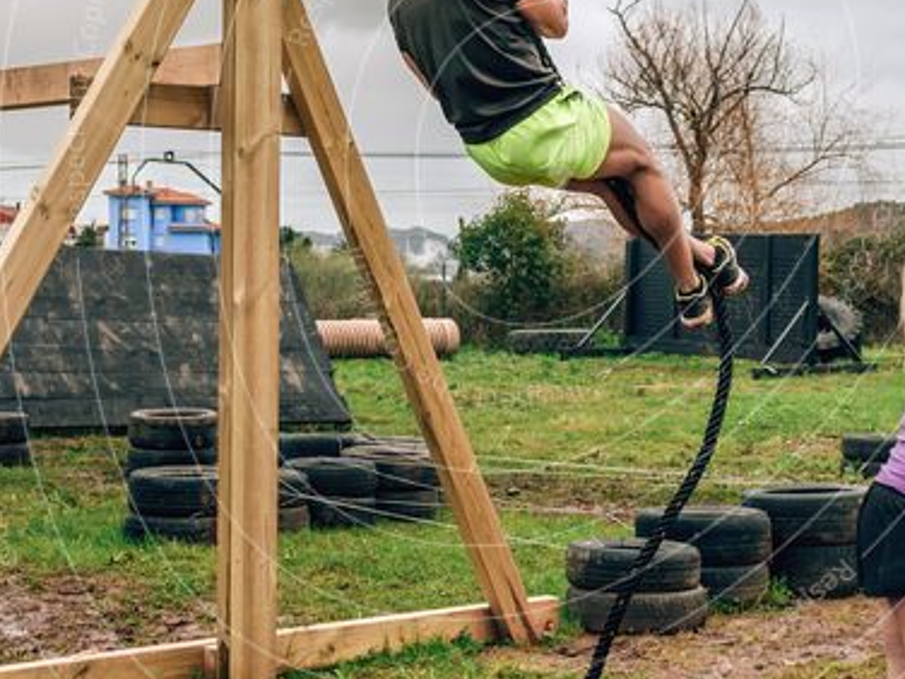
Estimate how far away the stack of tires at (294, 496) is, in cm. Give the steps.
Endpoints: (292, 469), (292, 533)
Actual size ≈ 36.3 cm
Size in pixels = 533 - 469 = 64 px
Focal length ≈ 1600 px
Depth = focal length × actual size / size in pixels = 1600 × 36.3 / 64 = 907.5 cm
